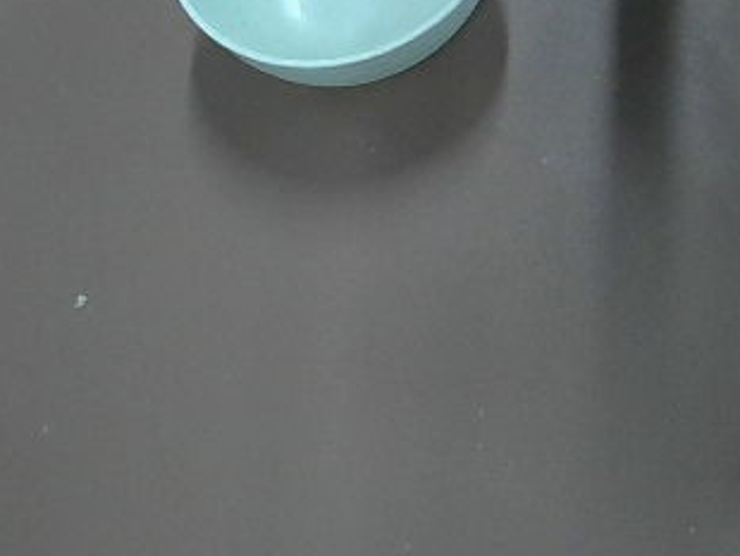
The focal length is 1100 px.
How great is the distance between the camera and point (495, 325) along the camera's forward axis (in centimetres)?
41.3

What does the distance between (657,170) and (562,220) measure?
0.134 ft

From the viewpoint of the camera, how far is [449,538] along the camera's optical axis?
394mm

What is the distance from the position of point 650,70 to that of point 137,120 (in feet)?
0.71

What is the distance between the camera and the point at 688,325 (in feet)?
1.30

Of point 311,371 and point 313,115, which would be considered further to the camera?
point 313,115

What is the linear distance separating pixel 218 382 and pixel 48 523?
0.273ft

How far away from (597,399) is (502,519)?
54 millimetres

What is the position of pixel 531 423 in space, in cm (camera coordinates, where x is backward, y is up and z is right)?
(-40.0, -5.2, 5.8)

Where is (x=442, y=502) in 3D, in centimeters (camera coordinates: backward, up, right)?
(-39.9, -8.0, 2.6)

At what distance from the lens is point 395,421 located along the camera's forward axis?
16.18 inches

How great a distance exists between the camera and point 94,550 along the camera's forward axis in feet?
1.39

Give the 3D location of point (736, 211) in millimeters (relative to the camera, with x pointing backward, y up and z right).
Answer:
(-405, 25, 136)

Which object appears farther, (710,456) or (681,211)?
(681,211)

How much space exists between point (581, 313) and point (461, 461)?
0.07 metres

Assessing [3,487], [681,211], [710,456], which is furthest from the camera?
[3,487]

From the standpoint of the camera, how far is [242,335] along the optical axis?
43.4cm

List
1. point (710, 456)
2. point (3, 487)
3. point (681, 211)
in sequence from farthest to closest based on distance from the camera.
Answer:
1. point (3, 487)
2. point (681, 211)
3. point (710, 456)

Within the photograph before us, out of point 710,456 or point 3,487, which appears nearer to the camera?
point 710,456

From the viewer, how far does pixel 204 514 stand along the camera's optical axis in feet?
1.37

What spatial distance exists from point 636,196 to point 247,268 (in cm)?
15.5

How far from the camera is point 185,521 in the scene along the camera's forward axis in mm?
418

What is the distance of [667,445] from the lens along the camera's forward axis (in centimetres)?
38.7
